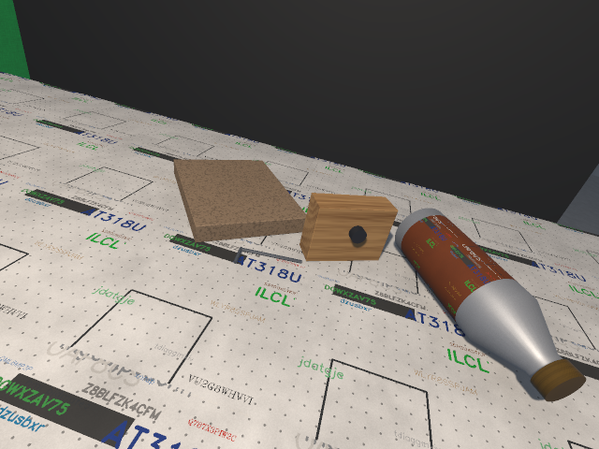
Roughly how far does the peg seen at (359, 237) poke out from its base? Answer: 0.8 cm
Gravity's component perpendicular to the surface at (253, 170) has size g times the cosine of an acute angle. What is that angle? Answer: 0 deg
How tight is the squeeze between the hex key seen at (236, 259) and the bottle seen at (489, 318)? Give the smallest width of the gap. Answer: 11.3 cm
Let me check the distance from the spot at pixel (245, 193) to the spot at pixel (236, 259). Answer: 10.8 cm
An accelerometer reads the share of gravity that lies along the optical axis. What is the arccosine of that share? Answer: 59 deg
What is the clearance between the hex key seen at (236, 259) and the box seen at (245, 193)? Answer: 1.7 cm
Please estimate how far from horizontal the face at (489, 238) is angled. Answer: 0 deg
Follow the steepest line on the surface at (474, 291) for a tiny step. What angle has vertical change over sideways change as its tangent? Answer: 54 deg
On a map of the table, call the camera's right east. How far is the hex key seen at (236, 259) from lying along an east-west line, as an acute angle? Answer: 5 deg
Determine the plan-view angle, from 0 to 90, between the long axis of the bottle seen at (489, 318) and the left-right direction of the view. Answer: 77 deg
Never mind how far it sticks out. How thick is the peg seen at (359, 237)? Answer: 1.6 cm
